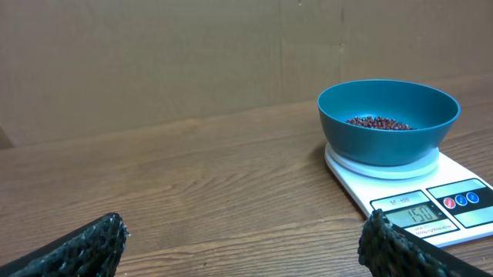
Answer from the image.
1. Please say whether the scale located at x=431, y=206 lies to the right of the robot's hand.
Yep
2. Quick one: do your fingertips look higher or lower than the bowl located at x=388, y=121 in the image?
Lower
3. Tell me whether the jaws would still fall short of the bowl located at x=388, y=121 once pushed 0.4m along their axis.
Nope
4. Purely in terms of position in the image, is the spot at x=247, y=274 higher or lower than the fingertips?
Lower
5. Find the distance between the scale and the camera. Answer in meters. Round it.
About 0.28m
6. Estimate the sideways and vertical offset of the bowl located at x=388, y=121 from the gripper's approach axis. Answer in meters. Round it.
Right by 0.22m / down by 0.07m
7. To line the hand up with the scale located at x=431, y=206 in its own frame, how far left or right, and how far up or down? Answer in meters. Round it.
Right by 0.21m / down by 0.12m
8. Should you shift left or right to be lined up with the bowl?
Right
